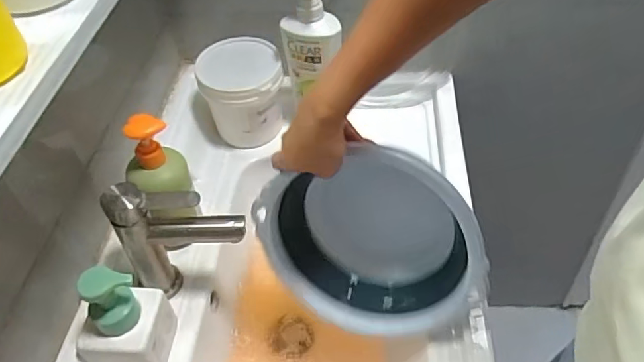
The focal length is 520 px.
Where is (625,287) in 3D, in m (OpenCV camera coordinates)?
(0.139, 0.049, 0.236)

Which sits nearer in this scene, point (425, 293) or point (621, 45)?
point (425, 293)

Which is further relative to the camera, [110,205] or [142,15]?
[142,15]

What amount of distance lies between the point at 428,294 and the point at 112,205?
1.152 ft

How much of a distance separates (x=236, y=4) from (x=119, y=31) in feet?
0.60

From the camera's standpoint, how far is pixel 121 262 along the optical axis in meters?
0.63

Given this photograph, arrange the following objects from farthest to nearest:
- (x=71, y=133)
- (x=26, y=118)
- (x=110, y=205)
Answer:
(x=71, y=133), (x=110, y=205), (x=26, y=118)

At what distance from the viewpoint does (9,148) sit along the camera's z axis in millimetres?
329

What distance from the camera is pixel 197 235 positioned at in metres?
0.57

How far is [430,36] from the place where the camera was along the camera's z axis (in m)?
0.39

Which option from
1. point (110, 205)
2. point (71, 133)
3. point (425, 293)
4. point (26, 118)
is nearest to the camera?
point (26, 118)

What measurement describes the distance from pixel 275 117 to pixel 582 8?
48.5 centimetres

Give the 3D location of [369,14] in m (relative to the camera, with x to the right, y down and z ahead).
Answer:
(0.034, -0.119, 0.371)

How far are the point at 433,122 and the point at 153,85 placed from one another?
1.599 feet

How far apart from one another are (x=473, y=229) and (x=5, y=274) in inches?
19.09

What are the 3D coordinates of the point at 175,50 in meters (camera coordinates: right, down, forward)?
(-0.241, -0.216, 0.853)

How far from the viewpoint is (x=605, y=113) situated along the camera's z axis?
3.090 ft

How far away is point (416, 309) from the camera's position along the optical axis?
586 mm

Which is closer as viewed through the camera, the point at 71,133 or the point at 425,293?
the point at 425,293

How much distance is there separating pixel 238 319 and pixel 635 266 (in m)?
0.58

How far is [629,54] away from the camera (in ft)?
2.76

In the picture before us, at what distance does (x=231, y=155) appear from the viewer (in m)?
0.81

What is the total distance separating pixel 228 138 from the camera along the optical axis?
2.642 feet
